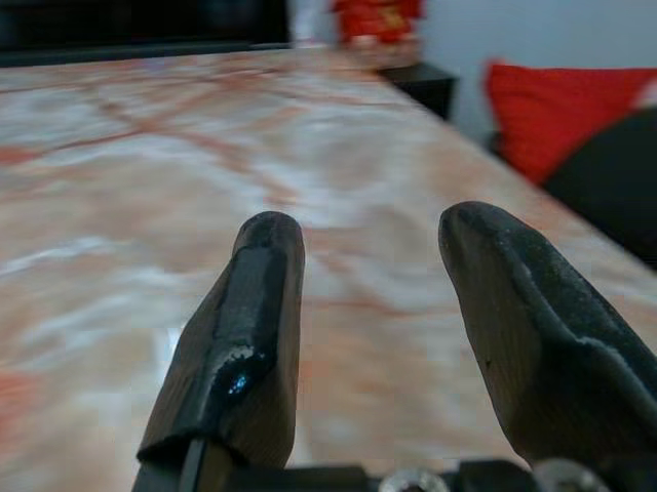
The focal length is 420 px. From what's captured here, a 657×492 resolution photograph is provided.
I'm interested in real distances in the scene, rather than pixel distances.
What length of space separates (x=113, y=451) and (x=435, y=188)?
255 mm

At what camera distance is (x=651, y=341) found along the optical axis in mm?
202

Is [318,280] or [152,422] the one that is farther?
[318,280]

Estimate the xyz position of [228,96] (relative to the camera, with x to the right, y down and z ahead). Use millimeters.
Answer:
(-118, -171, 493)

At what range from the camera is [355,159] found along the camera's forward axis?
13.82 inches

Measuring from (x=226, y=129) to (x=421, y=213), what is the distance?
8.77 inches

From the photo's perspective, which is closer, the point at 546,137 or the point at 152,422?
the point at 152,422

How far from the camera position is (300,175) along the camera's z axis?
12.85 inches

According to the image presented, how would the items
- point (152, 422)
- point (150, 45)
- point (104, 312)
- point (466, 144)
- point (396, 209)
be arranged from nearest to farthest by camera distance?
point (152, 422) < point (104, 312) < point (396, 209) < point (466, 144) < point (150, 45)

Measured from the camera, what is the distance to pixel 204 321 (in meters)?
0.06

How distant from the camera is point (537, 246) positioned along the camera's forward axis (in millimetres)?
71

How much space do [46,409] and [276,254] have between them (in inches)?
6.01

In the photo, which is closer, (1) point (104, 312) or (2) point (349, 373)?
(2) point (349, 373)

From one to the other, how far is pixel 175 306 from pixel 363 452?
116 millimetres

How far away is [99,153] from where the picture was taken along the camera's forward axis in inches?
14.33

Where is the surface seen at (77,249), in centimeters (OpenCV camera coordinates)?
(-15.1, 0.6, 24.9)

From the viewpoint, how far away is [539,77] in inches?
31.99

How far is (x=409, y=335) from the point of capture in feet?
0.65

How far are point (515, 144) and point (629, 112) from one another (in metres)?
0.20

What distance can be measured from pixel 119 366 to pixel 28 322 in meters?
0.06

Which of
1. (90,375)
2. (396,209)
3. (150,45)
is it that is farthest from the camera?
(150,45)

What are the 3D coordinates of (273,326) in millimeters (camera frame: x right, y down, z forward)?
(-8, 12, 59)

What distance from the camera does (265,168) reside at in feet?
1.10
